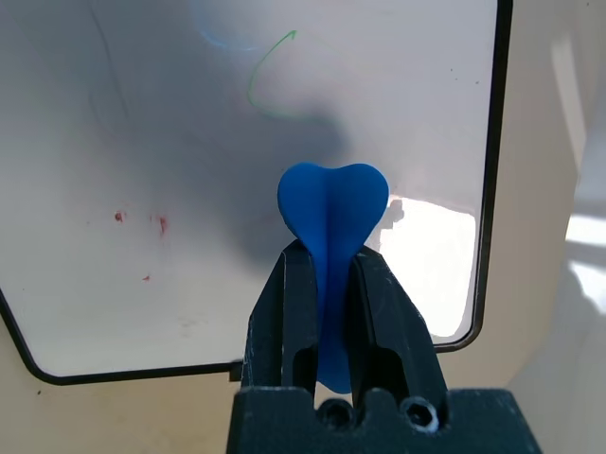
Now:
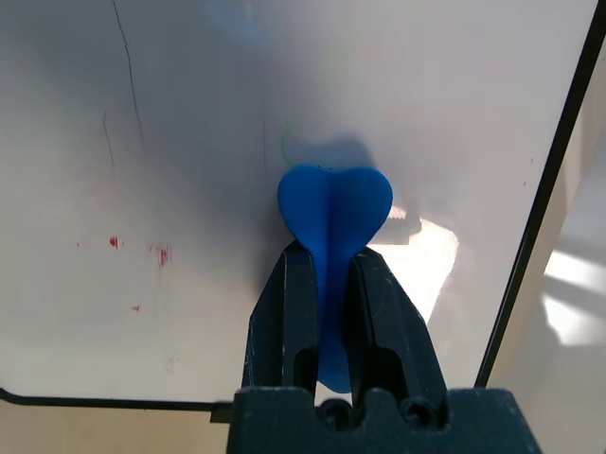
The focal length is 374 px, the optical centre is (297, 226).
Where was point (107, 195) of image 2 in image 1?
[106, 174]
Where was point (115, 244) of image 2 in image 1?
[119, 219]
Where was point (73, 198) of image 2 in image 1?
[77, 181]
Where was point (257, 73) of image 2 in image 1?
[220, 43]
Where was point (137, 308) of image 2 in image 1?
[147, 279]
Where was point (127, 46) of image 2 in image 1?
[105, 37]
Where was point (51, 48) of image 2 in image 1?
[42, 49]
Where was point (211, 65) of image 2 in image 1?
[180, 43]
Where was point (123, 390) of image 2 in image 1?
[146, 361]
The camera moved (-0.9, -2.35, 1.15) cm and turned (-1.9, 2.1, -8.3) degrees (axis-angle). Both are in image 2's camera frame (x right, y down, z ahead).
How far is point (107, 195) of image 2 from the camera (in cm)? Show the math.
Same point in image 1: (106, 174)
Lens distortion: small
Without the rotation = (106, 174) rotated by (1.9, -2.1, 8.3) degrees = (98, 131)
Shift in y = 131 − 195 = -64 px
Pixels from centre = 131 − 226 = -95 px
Depth = (focal length × move down − pixels from centre × move ahead) ÷ shift = (374 × (-2.35) − (-95) × 1.15) ÷ (-64) = (-878.9 − (-109.25)) ÷ (-64) = -769.65 ÷ (-64) = 12.0 cm
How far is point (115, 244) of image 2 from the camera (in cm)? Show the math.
Same point in image 1: (119, 219)
Lens distortion: small
Without the rotation = (119, 219) rotated by (1.9, -2.1, 8.3) degrees = (105, 179)
Shift in y = 179 − 244 = -65 px
Pixels from centre = 179 − 226 = -47 px
Depth = (focal length × move down − pixels from centre × move ahead) ÷ shift = (374 × (-2.35) − (-47) × 1.15) ÷ (-65) = (-878.9 − (-54.05)) ÷ (-65) = -824.85 ÷ (-65) = 12.7 cm
